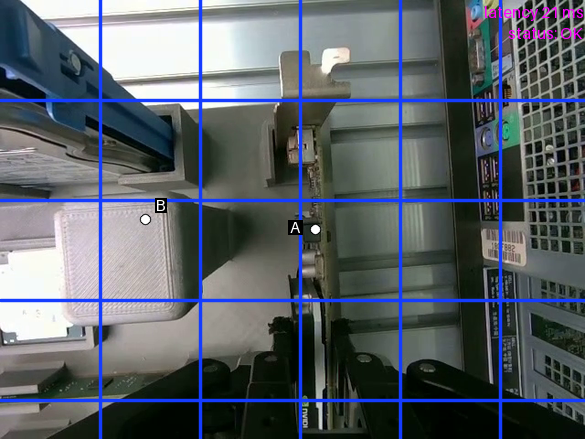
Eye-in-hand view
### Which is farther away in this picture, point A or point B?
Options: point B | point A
point A

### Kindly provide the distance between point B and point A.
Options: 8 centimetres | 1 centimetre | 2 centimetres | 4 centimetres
8 centimetres

